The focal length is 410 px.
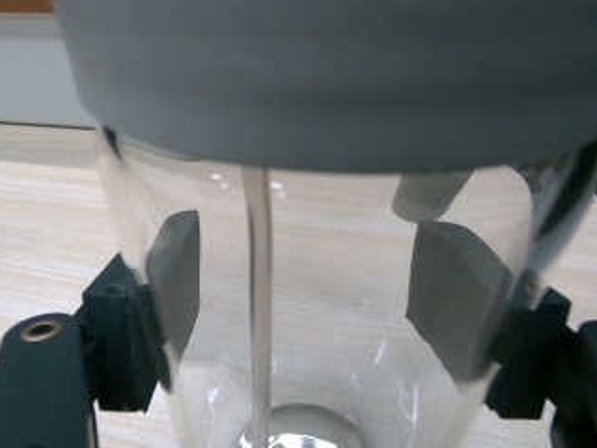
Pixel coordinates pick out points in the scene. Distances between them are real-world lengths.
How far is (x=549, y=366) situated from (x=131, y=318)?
7.6cm

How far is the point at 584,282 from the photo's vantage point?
191mm

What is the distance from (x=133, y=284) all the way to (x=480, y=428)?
12.1 centimetres

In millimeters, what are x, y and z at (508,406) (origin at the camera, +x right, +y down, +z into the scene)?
(39, 34, 80)

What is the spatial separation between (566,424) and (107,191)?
0.24m

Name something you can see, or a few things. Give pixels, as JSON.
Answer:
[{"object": "clear jar", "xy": [319, 308]}]

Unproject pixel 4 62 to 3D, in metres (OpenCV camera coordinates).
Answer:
(-0.217, -0.120, 0.281)

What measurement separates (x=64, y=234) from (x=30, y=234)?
1.8 cm

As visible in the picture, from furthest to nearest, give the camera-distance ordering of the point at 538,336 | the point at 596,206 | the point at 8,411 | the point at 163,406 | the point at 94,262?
the point at 596,206 > the point at 94,262 > the point at 163,406 > the point at 538,336 > the point at 8,411

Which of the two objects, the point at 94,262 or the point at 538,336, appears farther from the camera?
the point at 94,262

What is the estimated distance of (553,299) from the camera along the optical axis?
2.97 inches

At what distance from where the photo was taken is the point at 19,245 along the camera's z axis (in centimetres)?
19.7

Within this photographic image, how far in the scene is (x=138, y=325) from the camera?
0.239 feet

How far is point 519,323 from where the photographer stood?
75 millimetres

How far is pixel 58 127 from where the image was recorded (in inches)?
12.35

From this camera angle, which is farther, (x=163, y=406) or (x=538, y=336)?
(x=163, y=406)

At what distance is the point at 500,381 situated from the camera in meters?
0.08

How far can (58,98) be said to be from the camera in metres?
0.30
